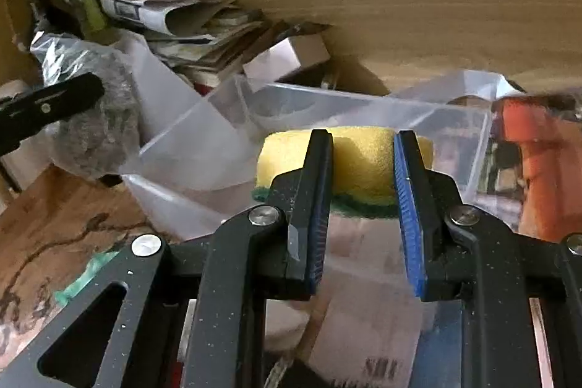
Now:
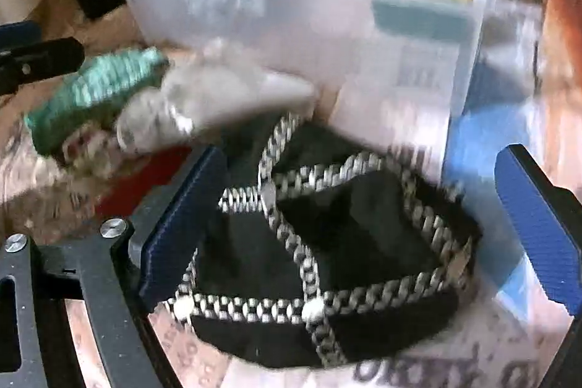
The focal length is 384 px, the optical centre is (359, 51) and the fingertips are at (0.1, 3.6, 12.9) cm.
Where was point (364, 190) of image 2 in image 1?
out of view
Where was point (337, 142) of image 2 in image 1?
[316, 386]
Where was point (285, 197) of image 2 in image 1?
out of view
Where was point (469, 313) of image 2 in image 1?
out of view
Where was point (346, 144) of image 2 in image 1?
[323, 386]
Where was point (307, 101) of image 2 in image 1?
[297, 327]
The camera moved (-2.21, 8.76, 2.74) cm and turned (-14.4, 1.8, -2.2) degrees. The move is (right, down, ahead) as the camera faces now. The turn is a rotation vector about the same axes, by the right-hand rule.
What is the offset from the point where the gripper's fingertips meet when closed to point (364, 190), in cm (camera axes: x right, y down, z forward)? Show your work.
Match in image 1: out of view, so can't triangulate
Depth by eye ≈ 11.2 cm
Right of the camera ≈ 0.2 cm
Down from the camera ≈ 4.3 cm
Offset = (right, down, depth) - fingertips = (0.2, 4.3, 11.2) - (0.1, 3.6, 12.9) = (0.1, 0.7, -1.7) cm
Between the fingers? yes
